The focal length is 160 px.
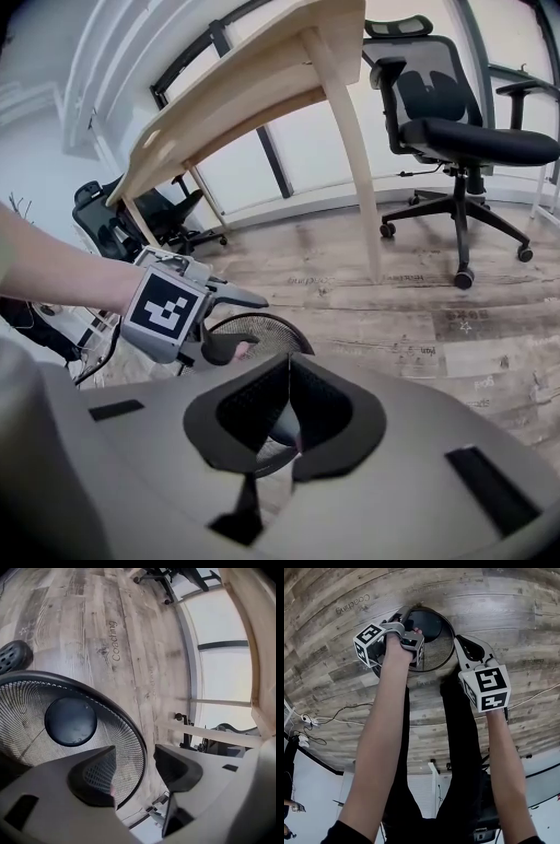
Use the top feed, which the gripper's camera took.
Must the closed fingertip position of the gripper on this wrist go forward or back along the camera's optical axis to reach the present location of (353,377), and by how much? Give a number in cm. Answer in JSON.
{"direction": "back", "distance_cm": 3.6}

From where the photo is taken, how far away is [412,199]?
0.70 meters

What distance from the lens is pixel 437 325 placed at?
331 millimetres

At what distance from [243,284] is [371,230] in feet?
2.02

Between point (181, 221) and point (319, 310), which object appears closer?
point (319, 310)

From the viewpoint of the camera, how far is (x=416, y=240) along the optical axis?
567 millimetres

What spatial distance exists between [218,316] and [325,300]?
1.543 ft

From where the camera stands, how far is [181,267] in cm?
17.4

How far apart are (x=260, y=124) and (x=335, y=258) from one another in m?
0.86

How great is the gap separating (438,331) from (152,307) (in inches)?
22.56

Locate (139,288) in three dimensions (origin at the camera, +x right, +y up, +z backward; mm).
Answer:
(-113, -7, -112)

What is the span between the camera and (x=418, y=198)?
2.230ft

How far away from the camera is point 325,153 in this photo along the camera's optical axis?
1.05 meters

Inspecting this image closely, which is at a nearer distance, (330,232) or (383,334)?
(383,334)

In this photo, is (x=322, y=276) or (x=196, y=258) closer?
(x=322, y=276)

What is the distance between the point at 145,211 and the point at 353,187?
1.70 m

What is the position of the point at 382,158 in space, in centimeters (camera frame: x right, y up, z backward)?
(73.8, 89.8, -91.3)

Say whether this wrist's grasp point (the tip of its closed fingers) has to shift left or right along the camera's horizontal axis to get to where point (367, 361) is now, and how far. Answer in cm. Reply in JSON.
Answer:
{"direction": "right", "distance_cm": 22.1}

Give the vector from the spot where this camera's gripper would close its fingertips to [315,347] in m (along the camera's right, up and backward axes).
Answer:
(0.100, -0.145, -0.345)

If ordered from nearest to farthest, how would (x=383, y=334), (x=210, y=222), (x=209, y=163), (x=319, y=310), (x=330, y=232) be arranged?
(x=383, y=334) < (x=319, y=310) < (x=330, y=232) < (x=209, y=163) < (x=210, y=222)

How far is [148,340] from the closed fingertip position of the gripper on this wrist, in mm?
118

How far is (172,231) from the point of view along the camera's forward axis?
1168 mm

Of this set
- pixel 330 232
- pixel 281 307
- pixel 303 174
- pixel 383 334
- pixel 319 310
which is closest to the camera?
pixel 383 334

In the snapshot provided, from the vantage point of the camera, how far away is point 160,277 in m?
0.12

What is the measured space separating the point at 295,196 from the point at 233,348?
1.35m

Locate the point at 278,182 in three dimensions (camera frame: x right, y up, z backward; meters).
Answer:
(-0.022, 0.843, -1.301)

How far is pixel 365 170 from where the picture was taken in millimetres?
310
